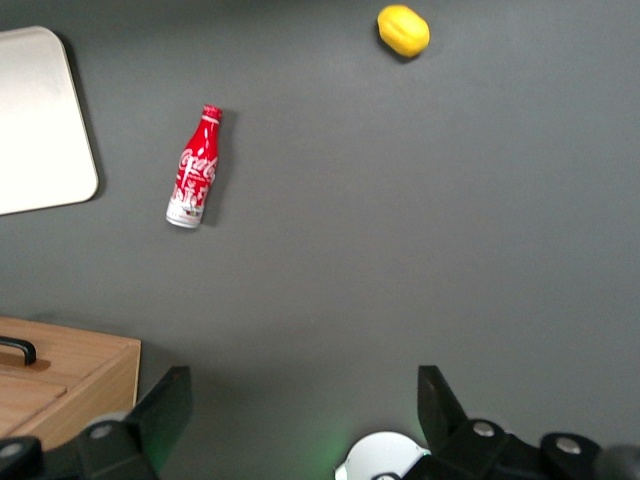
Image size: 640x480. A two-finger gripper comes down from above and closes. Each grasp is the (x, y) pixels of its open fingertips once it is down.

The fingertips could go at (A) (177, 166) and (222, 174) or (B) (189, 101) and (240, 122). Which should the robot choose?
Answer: A

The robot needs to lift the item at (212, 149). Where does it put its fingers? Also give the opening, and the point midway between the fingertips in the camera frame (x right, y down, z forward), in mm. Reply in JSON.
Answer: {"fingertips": [[178, 160], [221, 174]], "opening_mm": 72, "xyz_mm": [-200, -118, 620]}

